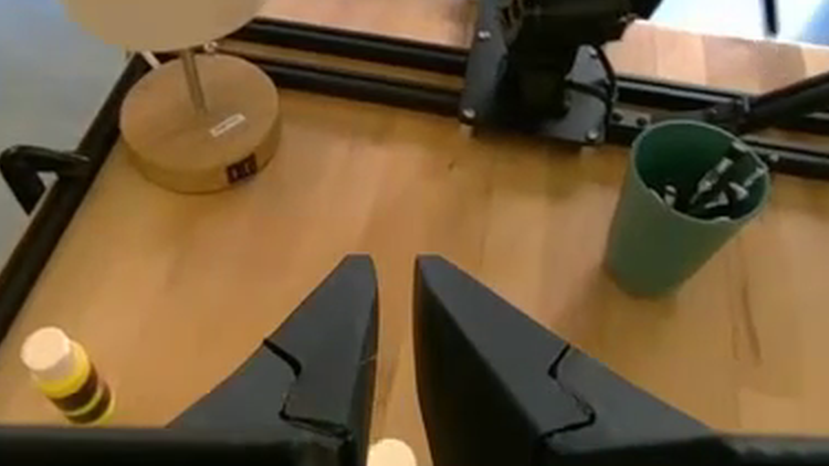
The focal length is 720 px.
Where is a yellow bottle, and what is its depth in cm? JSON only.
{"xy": [67, 378], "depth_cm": 43.2}
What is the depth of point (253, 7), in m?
0.492
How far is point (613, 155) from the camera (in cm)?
62.6
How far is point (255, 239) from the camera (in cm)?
58.2
